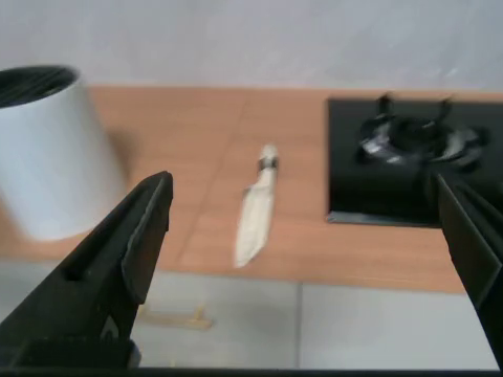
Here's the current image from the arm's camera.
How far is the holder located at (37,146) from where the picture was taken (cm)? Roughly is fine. 40 centimetres.
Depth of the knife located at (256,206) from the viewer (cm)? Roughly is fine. 49 centimetres.
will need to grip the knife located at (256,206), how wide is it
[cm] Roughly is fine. 4 centimetres.
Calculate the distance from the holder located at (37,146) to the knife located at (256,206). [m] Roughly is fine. 0.28 metres.
